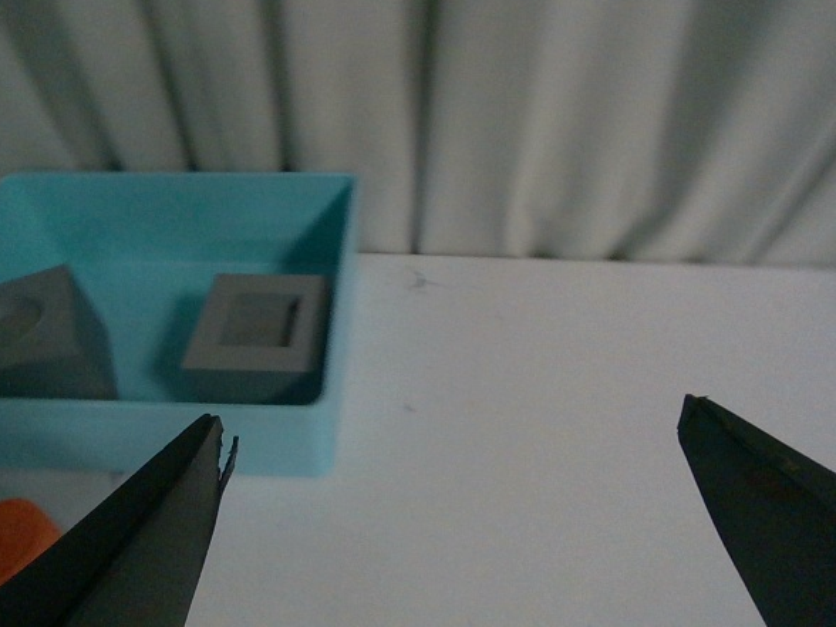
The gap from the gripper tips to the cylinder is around 0.301 metres.
